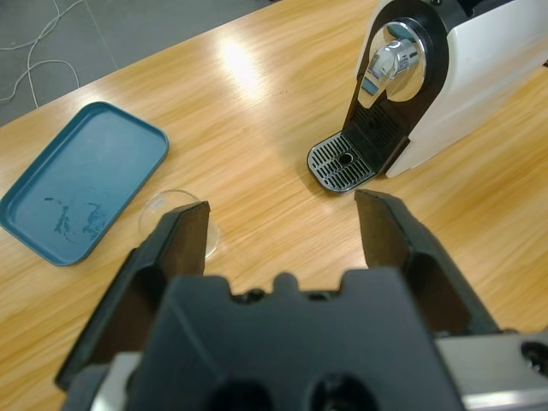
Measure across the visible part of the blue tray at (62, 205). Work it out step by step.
Real size ≈ 24.2 cm
Opposite edges: (29, 246), (131, 116)
Size in pixels = √((131 - 29)² + (246 - 116)²) = 165 px
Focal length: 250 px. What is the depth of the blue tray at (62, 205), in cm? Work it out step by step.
Depth = focal length · real size / size in pixels = 250 · 24.2 / 165 = 36.7 cm
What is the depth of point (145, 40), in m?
1.531
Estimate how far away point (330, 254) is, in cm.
34.3
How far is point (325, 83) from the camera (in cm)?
43.1
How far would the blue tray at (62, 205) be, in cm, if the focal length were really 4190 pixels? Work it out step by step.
Depth = focal length · real size / size in pixels = 4190 · 24.2 / 165 = 614.5 cm
